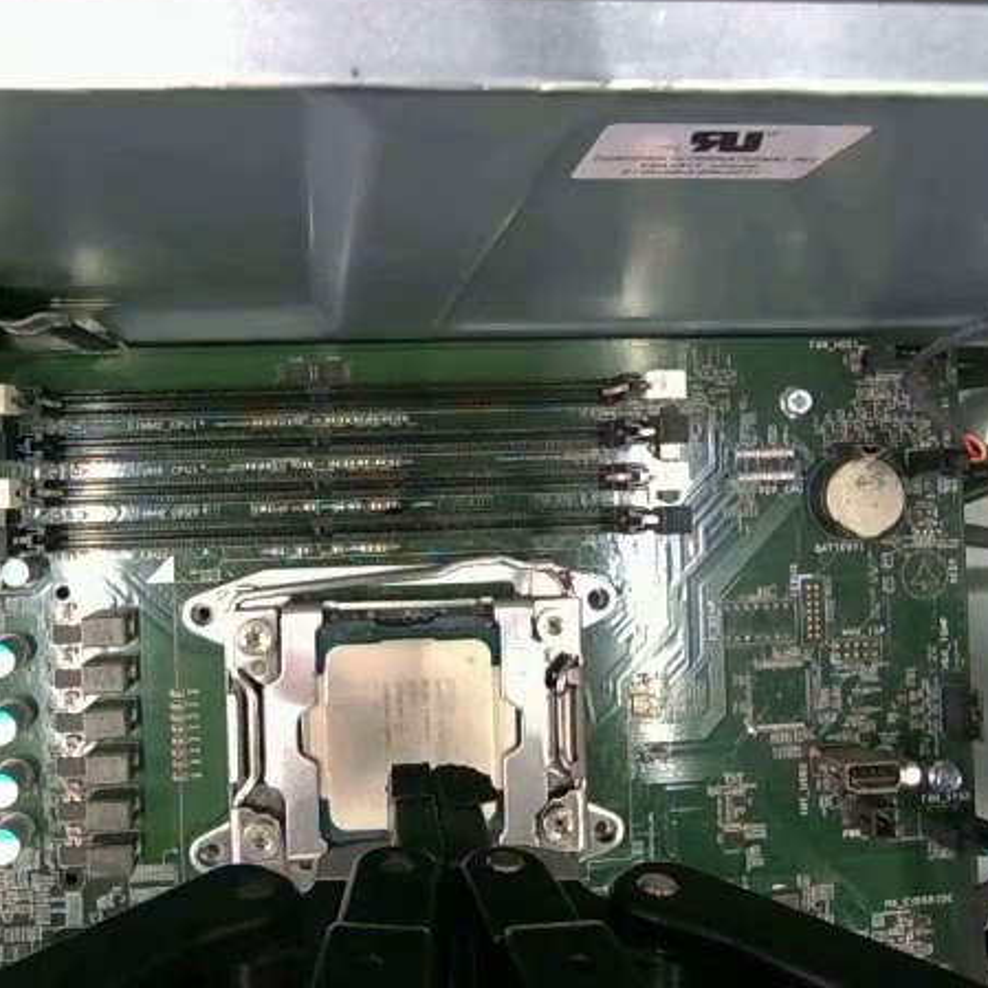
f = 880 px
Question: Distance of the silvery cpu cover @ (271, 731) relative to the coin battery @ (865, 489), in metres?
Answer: I get 0.153 metres.

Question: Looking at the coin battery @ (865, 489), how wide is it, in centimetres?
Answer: Approximately 2.3 centimetres.

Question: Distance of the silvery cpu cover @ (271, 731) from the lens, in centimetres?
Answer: 19.9 centimetres.

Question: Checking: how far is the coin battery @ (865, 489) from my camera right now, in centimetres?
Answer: Roughly 21.1 centimetres.

